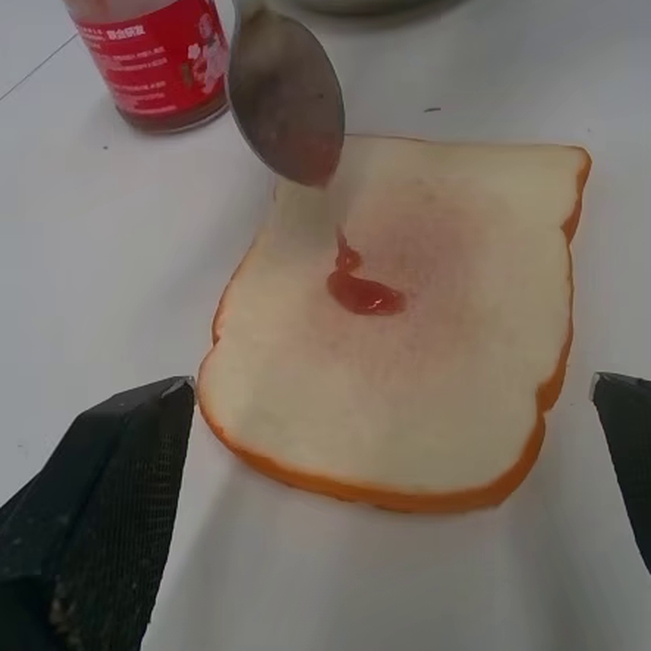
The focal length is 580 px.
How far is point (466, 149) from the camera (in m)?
0.199
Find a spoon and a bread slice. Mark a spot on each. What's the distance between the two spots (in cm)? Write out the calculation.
Spoon: at (285, 97), depth ~ 15.7 cm
Bread slice: at (410, 409), depth ~ 14.5 cm
Offset in the image plane ~ 9.0 cm
Depth offset = 15.7 - 14.5 = 1.2 cm
Total distance = sqrt(offset in the image plane**2 + depth offset**2) = sqrt(9.0**2 + 1.2**2) = 9.1 cm
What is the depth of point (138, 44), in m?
0.217
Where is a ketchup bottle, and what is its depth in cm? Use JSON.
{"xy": [156, 41], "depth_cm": 21.8}
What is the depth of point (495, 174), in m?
0.190
